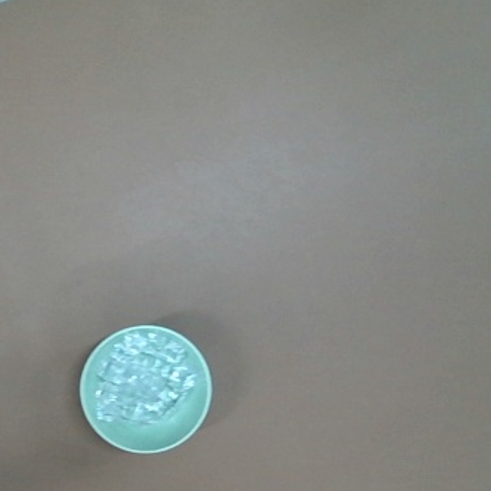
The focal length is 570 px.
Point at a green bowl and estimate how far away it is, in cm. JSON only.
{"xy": [133, 438], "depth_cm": 61.6}
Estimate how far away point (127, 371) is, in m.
0.617
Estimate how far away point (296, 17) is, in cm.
60.8
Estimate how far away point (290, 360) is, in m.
0.648
